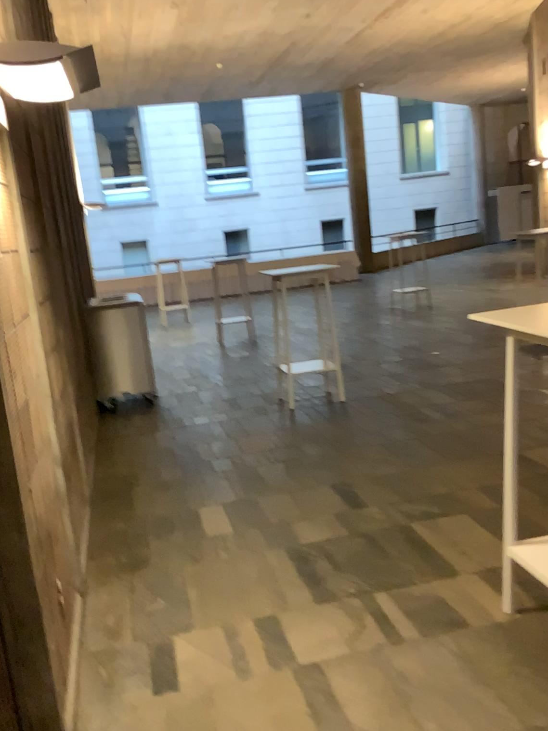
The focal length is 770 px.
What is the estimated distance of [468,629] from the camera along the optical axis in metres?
2.88

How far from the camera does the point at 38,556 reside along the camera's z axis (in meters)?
2.41

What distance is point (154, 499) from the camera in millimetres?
4637

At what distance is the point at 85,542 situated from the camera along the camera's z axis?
3.98 metres

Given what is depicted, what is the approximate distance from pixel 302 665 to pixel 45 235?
2.78 meters

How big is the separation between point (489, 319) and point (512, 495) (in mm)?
860

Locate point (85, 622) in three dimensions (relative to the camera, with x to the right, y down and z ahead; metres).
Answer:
(-0.78, 1.07, 3.19)

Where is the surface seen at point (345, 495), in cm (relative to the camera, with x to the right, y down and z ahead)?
(41, 74, 438)

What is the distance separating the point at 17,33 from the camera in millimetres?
3675

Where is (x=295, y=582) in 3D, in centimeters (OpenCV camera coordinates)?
(9, 97, 342)

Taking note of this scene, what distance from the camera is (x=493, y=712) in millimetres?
2408

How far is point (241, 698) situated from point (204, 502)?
6.35 ft

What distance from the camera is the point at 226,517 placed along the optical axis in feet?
14.0

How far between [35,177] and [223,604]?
8.01ft

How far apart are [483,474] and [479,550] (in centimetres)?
98

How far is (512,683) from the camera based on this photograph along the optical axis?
254 centimetres

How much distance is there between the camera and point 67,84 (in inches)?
102
